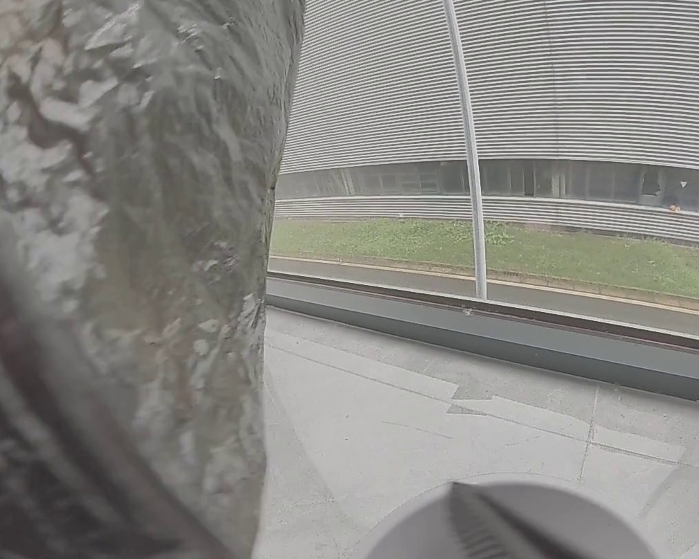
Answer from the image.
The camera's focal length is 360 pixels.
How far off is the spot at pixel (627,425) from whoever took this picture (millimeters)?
Depth: 432 mm.
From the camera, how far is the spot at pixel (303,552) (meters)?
About 0.392 m from the camera.
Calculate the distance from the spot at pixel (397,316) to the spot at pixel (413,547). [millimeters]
About 508 mm.
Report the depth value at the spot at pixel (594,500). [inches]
Somewhere near 7.4 in.
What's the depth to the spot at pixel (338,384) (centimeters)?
The spot at pixel (338,384) sits about 64.7 cm away.
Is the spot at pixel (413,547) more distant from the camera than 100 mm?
Yes
